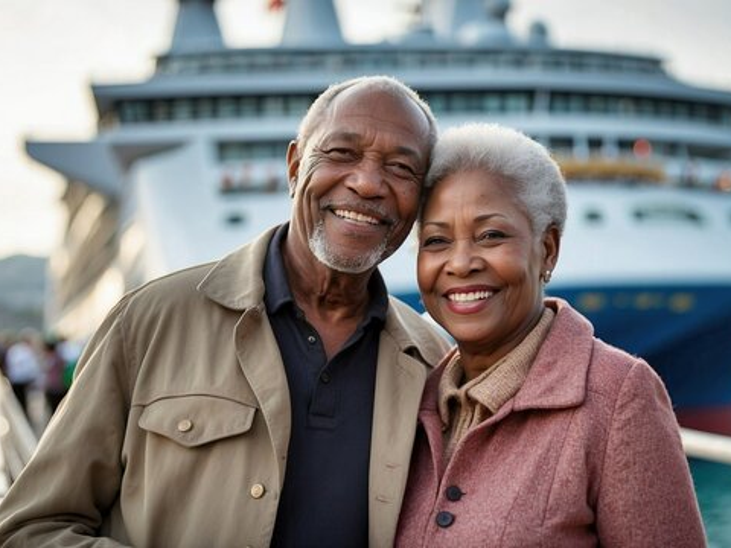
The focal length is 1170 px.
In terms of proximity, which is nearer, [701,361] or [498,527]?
[498,527]

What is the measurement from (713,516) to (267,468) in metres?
3.73

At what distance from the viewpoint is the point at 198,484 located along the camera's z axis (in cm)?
275

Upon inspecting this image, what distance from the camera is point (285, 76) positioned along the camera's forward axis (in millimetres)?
25645

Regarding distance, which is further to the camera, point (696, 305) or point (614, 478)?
point (696, 305)

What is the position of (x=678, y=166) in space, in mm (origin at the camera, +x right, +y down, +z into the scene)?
(6400, -2197, 24057)

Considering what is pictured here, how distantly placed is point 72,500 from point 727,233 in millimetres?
21155

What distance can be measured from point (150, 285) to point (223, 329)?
0.23 meters

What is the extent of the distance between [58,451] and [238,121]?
901 inches

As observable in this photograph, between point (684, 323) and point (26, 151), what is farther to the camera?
point (26, 151)

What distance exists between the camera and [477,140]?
111 inches

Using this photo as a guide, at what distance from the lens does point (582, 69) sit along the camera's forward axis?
89.5 ft

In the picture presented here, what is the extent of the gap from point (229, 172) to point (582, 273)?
7498 millimetres

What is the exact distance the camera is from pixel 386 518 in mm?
2747

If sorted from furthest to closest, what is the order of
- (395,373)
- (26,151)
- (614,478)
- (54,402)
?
1. (26,151)
2. (54,402)
3. (395,373)
4. (614,478)

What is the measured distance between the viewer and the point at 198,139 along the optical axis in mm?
24760

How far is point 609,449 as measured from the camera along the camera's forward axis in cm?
246

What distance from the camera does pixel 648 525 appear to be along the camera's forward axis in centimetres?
241

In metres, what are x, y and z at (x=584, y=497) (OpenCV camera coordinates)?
(0.46, 0.47, 2.47)

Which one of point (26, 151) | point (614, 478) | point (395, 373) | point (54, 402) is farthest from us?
point (26, 151)

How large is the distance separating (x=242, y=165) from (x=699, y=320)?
9336 millimetres

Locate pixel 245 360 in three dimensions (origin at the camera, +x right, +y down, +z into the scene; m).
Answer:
(-0.30, 0.21, 2.88)

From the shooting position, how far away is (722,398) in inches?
892
